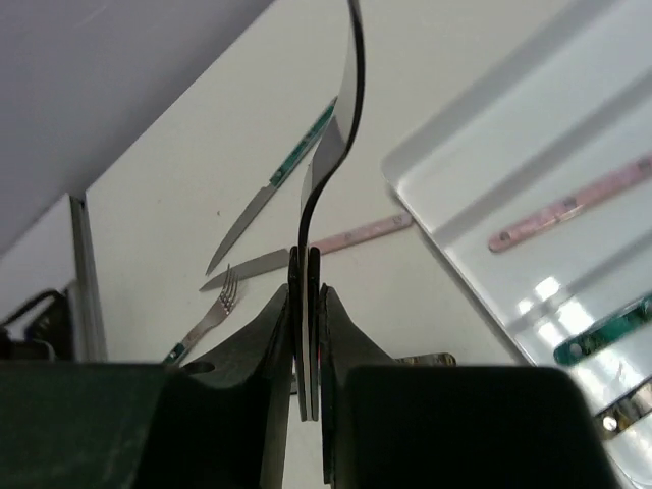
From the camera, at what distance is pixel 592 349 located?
0.23 metres

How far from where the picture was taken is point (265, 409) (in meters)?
0.06

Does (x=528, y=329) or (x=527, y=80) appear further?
(x=527, y=80)

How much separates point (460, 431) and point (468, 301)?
0.27 metres

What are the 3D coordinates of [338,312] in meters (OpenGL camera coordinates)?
(0.004, -0.018, -0.114)

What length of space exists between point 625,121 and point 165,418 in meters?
0.34

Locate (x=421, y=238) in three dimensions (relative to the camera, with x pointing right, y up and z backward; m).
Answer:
(0.076, 0.009, -0.322)

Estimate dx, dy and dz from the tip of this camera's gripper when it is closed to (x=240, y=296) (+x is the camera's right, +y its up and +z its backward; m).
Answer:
(-0.078, -0.029, -0.246)

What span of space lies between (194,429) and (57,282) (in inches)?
25.95

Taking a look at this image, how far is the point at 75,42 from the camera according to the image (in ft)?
1.72

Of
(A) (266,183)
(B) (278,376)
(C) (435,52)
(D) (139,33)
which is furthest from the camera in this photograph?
(D) (139,33)

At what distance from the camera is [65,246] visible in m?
0.60

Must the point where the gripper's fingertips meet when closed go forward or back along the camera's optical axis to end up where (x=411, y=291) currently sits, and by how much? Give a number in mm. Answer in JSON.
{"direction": "forward", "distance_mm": 161}

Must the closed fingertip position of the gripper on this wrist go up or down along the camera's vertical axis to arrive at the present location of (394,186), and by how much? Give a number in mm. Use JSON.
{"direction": "up", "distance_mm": 71}

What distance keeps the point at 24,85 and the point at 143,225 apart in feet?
0.83

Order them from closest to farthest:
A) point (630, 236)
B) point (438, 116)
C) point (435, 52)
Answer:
point (630, 236) < point (438, 116) < point (435, 52)

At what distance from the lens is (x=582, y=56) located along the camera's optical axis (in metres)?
0.30

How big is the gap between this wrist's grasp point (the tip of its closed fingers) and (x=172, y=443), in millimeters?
115

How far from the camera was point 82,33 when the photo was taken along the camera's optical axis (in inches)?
20.43

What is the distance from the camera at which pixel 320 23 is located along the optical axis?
485 millimetres

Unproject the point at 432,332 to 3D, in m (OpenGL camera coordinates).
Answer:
(0.078, -0.060, -0.292)

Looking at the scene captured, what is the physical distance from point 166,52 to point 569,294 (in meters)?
0.60

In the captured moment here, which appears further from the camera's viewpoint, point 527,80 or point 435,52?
point 435,52

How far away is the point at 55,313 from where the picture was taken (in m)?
0.54

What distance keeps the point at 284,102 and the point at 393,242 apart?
9.38 inches

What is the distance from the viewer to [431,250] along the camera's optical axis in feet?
1.03

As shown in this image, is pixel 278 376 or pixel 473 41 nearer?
pixel 278 376
